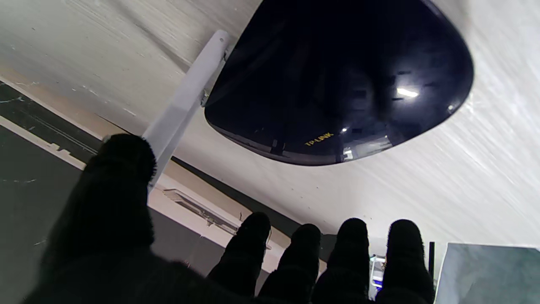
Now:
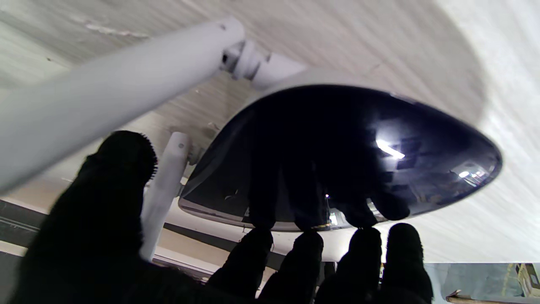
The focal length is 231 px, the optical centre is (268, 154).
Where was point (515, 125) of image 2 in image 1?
[481, 40]
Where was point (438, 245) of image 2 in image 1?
[438, 210]
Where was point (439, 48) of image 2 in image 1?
out of view
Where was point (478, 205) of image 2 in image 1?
[469, 149]
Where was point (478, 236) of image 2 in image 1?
[477, 199]
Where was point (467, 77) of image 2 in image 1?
out of view
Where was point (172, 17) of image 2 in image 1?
out of view
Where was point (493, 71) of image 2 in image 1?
out of view
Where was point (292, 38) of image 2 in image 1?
out of view
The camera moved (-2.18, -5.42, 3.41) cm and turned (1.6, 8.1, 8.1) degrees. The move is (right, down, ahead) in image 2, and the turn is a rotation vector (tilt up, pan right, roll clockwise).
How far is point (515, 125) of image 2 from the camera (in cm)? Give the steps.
Same point in image 1: (481, 40)
Lens distortion: small
Corrected for the turn = (481, 40) rotated by (-1.6, -8.1, -8.1) degrees = (410, 36)
Parallax in x = 410 − 515 = -105 px
Pixels from centre = 410 − 268 = 142 px
Depth = (focal length × move right − pixels from centre × move ahead) ÷ parallax = (231 × (-2.18) − 142 × 3.41) ÷ (-105) = (-503.58 − 484.22) ÷ (-105) = -987.8 ÷ (-105) = 9.4 cm
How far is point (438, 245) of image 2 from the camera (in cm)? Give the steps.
Same point in image 1: (438, 210)
Lens distortion: small
Corrected for the turn = (438, 210) rotated by (-1.6, -8.1, -8.1) degrees = (399, 191)
Parallax in y = 191 − 245 = -54 px
Pixels from centre = 191 − 154 = 37 px
Depth = (focal length × move down − pixels from centre × move ahead) ÷ parallax = (231 × (-5.42) − 37 × 3.41) ÷ (-54) = (-1252.02 − 126.17) ÷ (-54) = -1378.19 ÷ (-54) = 25.5 cm
